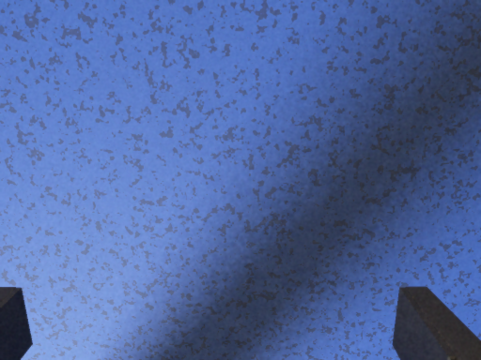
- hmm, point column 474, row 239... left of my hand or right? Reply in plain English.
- Point column 474, row 239 lies to the gripper's right.
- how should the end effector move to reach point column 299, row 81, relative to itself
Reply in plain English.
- Using the gripper's own axes, the move from the fingertips to point column 299, row 81 is 1.4 inches to the right, 2.3 inches up and 4.6 inches forward.
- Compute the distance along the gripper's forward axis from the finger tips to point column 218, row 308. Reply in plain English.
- Point column 218, row 308 lies ahead of the gripper tips, along the gripper axis, by 4.7 inches.
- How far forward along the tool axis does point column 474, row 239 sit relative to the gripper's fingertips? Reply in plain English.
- The approach depth from the fingertips to point column 474, row 239 is about 4.6 inches.
